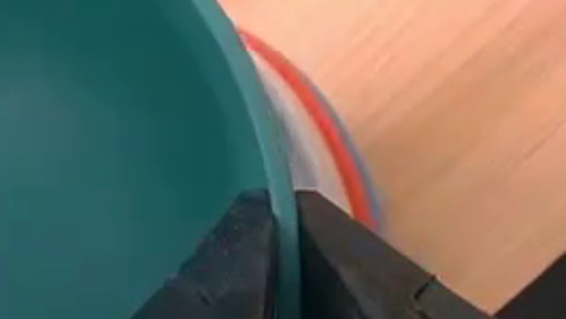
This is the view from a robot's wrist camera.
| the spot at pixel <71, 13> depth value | 138 mm |
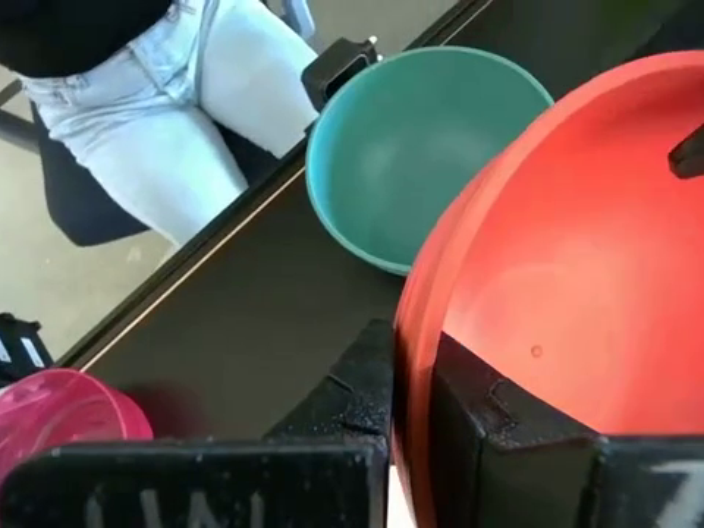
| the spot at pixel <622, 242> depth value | 138 mm |
